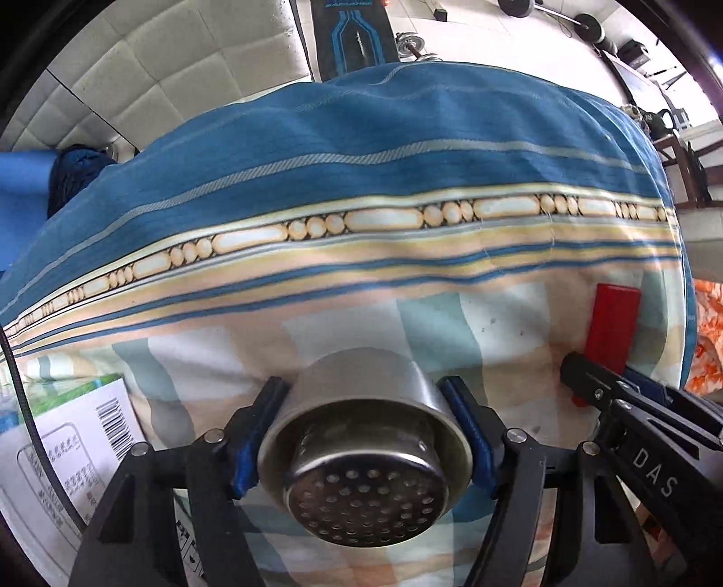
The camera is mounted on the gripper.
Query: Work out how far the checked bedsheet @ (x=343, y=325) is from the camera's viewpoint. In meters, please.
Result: 0.103 meters
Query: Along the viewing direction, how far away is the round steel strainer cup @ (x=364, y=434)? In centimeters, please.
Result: 6.6 centimeters
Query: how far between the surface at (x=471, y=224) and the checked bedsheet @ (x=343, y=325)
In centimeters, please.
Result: 6.2 centimeters
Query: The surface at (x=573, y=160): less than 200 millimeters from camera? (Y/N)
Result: Y
